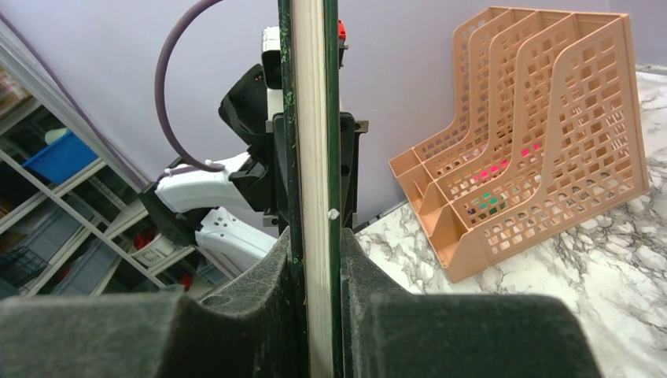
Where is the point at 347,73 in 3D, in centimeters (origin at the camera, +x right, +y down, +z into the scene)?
(2.5, -24.2, 70.4)

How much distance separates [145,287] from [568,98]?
2.968 m

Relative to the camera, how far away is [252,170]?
1.289 ft

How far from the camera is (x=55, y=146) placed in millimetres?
1992

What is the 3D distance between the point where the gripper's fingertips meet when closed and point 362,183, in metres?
0.681

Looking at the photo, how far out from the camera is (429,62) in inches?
28.28

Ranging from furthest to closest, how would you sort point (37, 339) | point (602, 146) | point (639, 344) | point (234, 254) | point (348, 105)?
point (348, 105) > point (234, 254) > point (602, 146) > point (639, 344) > point (37, 339)

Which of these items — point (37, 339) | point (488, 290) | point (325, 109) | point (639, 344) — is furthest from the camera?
point (488, 290)

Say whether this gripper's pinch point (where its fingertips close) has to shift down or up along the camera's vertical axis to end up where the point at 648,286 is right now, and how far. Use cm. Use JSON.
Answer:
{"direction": "down", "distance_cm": 9.7}

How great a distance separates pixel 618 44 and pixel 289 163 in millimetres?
483

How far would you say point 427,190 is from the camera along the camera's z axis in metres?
0.657

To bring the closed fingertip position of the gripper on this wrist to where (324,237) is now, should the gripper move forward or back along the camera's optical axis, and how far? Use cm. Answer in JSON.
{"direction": "back", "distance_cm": 5.4}

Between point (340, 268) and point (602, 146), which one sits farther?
point (602, 146)

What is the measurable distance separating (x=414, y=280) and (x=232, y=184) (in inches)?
14.68

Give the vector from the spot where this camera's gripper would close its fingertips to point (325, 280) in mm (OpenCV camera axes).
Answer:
(2, 7, -52)

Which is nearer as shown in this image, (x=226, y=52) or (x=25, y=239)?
(x=226, y=52)

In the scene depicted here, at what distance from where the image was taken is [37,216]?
7.176 ft

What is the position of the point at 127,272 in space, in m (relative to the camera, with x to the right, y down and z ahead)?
(-1.583, 0.621, 2.572)

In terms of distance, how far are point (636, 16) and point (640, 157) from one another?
0.425 metres

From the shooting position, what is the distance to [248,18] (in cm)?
62.8

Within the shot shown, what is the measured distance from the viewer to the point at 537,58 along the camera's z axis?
1.545 feet

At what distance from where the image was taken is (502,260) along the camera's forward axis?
1.792 feet

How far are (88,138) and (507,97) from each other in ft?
2.544

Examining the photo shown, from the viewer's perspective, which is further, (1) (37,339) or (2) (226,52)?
(2) (226,52)

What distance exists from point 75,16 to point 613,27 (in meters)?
0.800

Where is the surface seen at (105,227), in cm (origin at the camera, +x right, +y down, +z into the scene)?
(-166.3, 26.0, 244.1)

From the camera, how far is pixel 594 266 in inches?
18.28
